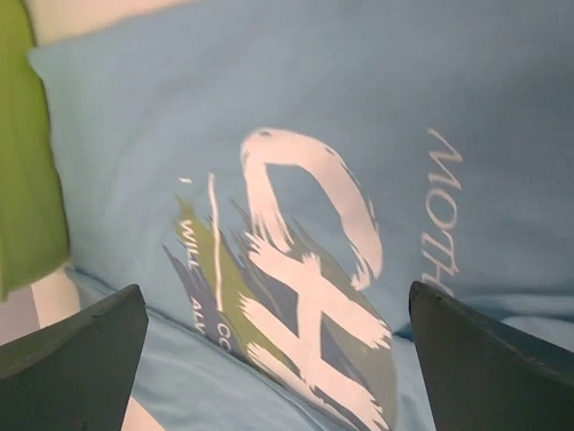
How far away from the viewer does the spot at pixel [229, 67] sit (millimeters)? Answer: Around 274 mm.
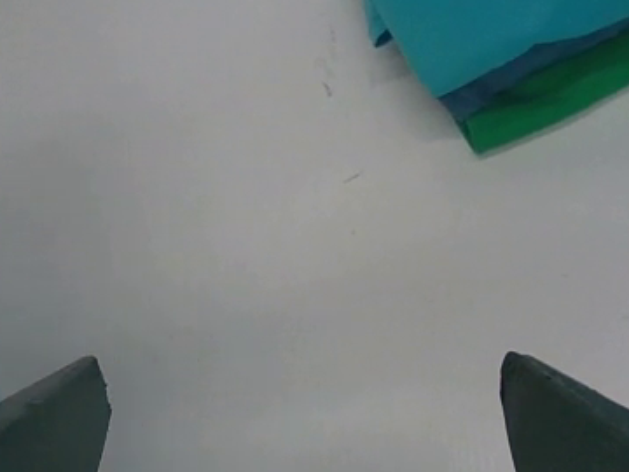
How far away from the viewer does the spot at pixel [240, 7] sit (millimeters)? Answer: Around 492 mm.
